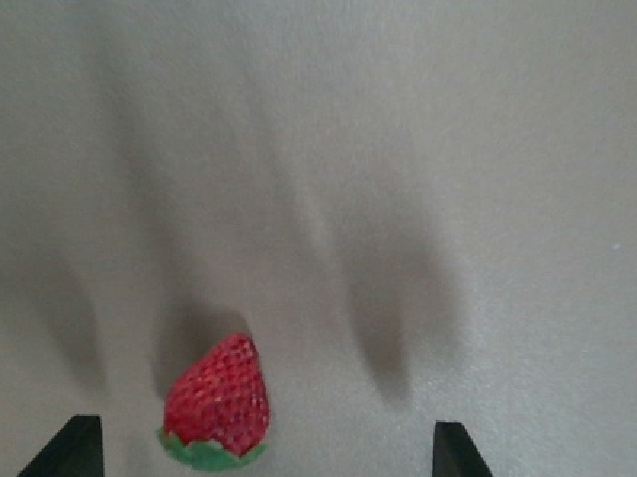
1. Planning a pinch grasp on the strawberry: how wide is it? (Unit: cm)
2.9
